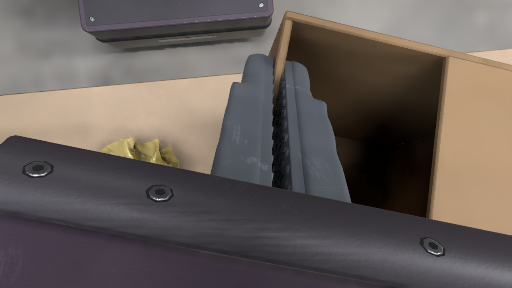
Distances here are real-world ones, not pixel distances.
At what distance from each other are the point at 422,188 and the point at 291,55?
0.489ft

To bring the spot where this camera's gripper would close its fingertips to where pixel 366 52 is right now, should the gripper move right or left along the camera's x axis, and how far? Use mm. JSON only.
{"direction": "right", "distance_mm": 44}

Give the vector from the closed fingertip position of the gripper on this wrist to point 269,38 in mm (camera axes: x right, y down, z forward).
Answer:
(28, -252, 876)

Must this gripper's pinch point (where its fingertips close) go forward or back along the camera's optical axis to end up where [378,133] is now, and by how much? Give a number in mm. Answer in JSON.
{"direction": "forward", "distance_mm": 133}

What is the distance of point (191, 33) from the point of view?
0.895m

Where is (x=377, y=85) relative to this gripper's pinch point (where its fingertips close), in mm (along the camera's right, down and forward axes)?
(60, -4, 38)

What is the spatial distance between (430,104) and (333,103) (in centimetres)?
6.0

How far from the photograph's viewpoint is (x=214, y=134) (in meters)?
0.603

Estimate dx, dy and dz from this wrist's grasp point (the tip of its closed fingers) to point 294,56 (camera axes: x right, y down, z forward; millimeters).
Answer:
(12, -17, 21)

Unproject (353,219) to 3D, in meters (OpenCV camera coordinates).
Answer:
(0.018, 0.014, 0.075)

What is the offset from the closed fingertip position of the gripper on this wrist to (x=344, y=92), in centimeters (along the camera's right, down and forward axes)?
(4.6, -0.3, 5.8)

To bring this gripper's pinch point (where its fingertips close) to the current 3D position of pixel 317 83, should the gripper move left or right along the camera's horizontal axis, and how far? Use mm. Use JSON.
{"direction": "right", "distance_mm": 29}

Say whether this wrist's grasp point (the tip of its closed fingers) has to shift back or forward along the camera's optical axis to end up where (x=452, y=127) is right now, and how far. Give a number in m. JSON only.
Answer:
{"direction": "back", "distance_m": 0.019}

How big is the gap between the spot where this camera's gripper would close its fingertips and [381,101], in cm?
9.3

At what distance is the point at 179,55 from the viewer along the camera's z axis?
1050 millimetres

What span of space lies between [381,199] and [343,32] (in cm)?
21.4

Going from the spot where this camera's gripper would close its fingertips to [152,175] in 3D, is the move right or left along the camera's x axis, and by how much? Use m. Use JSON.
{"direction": "left", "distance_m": 0.026}

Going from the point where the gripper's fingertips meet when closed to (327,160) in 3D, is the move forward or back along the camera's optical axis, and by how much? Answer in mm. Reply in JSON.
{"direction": "back", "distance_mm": 72}

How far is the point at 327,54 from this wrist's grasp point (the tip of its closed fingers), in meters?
0.034

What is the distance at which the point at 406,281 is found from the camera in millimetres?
65
